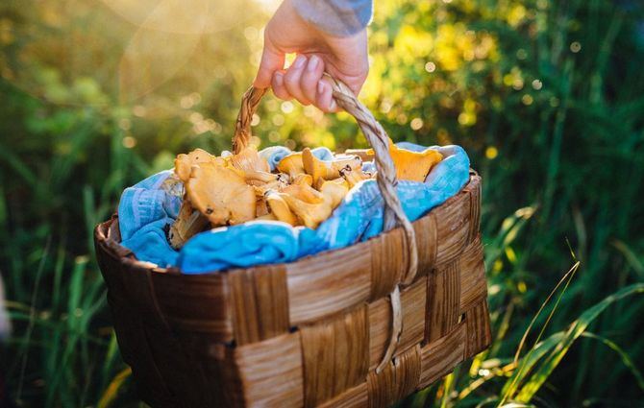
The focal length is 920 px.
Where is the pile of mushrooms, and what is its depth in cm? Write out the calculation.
Position in the image: (274, 190)
Edge pixels: (184, 200), (441, 157)
Size in the image = sqrt((441 - 184)^2 + (200 - 157)^2) = 261 px
True size: about 23.6 cm
Distance from the camera = focal length * true size / size in the image = 920 * 23.6 / 261 = 83.2 cm
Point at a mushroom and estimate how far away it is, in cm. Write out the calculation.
Position in the image: (413, 162)
Edge pixels: (371, 152), (441, 159)
Size in the image = sqrt((441 - 371)^2 + (159 - 152)^2) = 70 px
True size: about 6.9 cm
Distance from the camera = focal length * true size / size in the image = 920 * 6.9 / 70 = 90.7 cm
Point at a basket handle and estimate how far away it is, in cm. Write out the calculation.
Position in the image: (383, 178)
Edge pixels: (264, 88), (414, 276)
Size in the image = sqrt((414 - 264)^2 + (276 - 88)^2) = 241 px
True size: about 20.7 cm
Distance from the camera = focal length * true size / size in the image = 920 * 20.7 / 241 = 79.0 cm
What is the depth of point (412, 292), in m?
0.826
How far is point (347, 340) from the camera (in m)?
0.774
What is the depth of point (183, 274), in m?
0.721
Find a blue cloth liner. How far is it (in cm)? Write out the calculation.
Position in the image: (274, 234)
Edge pixels: (121, 243), (467, 180)
Size in the image = sqrt((467 - 121)^2 + (243 - 180)^2) = 352 px
True size: about 30.6 cm
Distance from the camera = focal length * true size / size in the image = 920 * 30.6 / 352 = 80.0 cm
